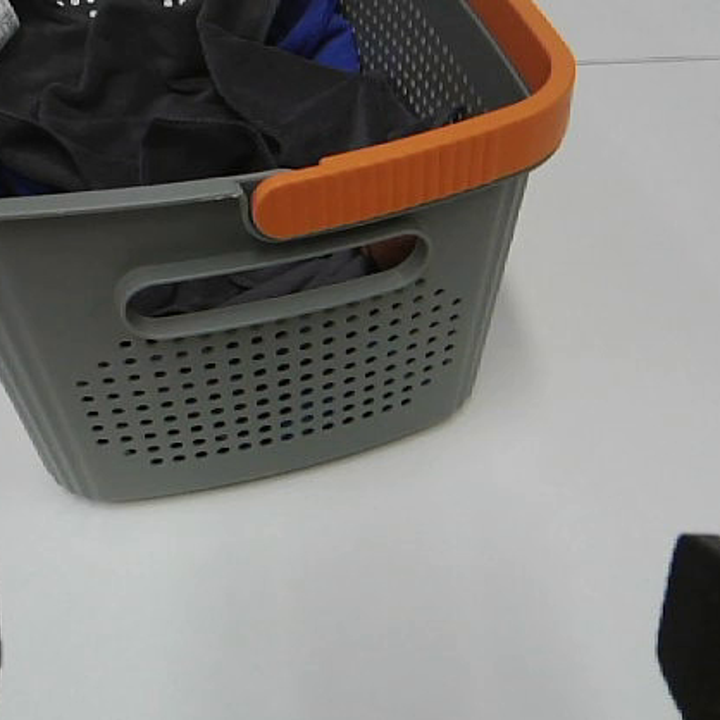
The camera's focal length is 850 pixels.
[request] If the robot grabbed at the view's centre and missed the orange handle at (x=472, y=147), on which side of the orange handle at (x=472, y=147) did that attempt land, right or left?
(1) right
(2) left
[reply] 2
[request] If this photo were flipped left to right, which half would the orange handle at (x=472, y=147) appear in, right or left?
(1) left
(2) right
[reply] 1
